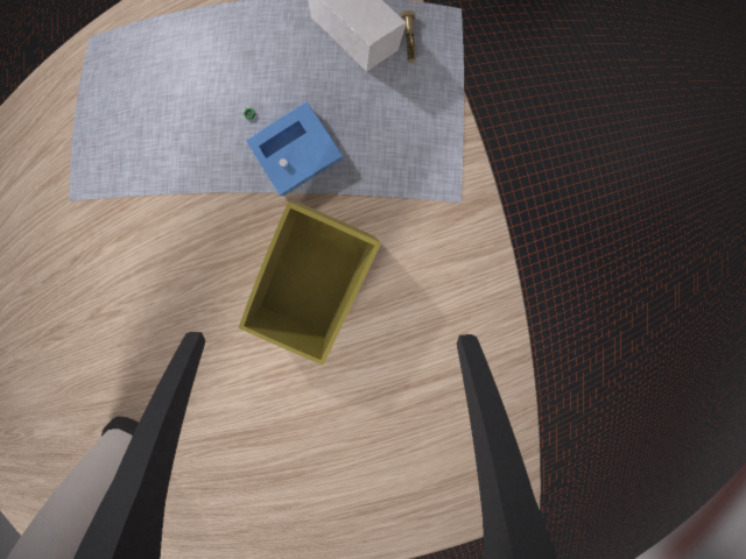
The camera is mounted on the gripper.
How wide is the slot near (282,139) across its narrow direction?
Approximately 0.5 in.
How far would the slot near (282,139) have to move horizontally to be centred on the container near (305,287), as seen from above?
Approximately 4.7 in.
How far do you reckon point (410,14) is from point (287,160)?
Approximately 7.2 in.
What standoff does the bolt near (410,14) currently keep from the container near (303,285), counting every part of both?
Approximately 6.3 in.
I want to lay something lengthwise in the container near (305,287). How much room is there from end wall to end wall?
Approximately 3.9 in.
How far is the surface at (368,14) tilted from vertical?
Approximately 90°.
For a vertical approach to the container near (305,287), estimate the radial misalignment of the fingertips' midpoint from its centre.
Approximately 1.2 in.
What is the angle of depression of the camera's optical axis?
Approximately 77°.
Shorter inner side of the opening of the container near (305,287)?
Approximately 2.6 in.
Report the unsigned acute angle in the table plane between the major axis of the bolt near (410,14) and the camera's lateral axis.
Approximately 89°.
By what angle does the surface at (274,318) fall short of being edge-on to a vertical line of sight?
Approximately 1°.
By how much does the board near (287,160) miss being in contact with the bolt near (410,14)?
Approximately 3.9 in.
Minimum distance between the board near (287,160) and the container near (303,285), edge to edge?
Approximately 0.5 in.
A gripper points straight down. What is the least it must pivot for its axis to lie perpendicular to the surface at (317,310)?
Approximately 0°.
